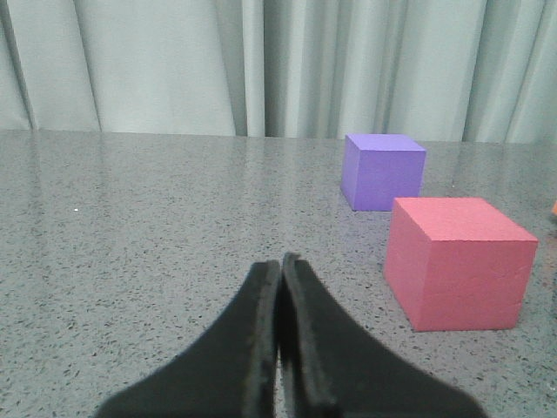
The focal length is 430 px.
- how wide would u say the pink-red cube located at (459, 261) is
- Width-wise, the pink-red cube located at (459, 261) comes in at 8.5 cm.
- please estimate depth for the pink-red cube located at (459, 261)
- Relative to the camera, the pink-red cube located at (459, 261) sits at a depth of 23.1 cm.
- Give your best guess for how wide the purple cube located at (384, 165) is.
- In reality, the purple cube located at (384, 165) is 8.0 cm wide.
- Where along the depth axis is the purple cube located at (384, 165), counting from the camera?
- In this image, the depth of the purple cube located at (384, 165) is roughly 38.6 cm.
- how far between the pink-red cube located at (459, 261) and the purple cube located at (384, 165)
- The distance from the pink-red cube located at (459, 261) to the purple cube located at (384, 165) is 16.7 cm.
